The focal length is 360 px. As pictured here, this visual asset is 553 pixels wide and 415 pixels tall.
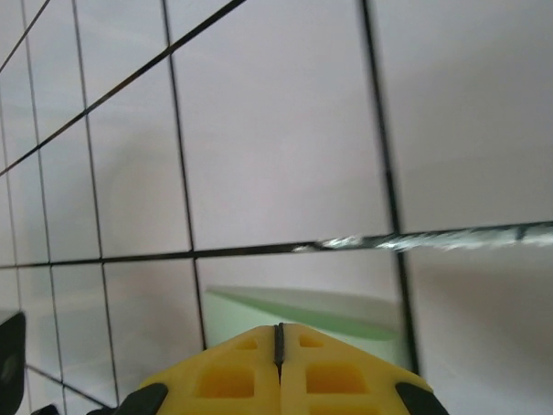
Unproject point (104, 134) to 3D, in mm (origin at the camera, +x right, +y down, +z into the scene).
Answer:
(-107, -45, 223)

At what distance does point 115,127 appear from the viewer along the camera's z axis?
214mm

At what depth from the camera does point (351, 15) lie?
0.11m

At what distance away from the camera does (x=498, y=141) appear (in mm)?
90

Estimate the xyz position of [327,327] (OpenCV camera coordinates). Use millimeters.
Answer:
(18, 42, 124)

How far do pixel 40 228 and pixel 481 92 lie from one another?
0.34 m

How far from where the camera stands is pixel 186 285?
176mm

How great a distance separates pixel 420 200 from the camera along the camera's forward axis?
4.04 inches

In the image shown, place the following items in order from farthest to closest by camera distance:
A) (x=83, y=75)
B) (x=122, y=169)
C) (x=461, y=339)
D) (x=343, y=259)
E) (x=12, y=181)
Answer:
(x=12, y=181), (x=83, y=75), (x=122, y=169), (x=343, y=259), (x=461, y=339)

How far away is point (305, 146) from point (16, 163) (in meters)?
0.34

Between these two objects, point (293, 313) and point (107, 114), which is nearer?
point (293, 313)

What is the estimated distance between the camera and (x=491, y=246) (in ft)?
0.30

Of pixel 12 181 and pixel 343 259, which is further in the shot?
pixel 12 181

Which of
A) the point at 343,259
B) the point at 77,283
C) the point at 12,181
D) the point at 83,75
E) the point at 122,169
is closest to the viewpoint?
the point at 343,259

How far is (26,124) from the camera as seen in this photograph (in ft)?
1.04

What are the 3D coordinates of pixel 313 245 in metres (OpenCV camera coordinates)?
(0.013, 0.013, 0.126)

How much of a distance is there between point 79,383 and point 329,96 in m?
0.28

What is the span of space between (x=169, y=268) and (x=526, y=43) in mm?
166

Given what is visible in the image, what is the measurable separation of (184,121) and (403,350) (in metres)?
0.13

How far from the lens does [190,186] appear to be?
17.0 centimetres

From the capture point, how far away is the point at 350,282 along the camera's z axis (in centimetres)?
11.8

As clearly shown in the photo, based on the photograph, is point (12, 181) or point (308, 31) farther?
point (12, 181)

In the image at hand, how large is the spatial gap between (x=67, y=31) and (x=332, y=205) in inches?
9.66
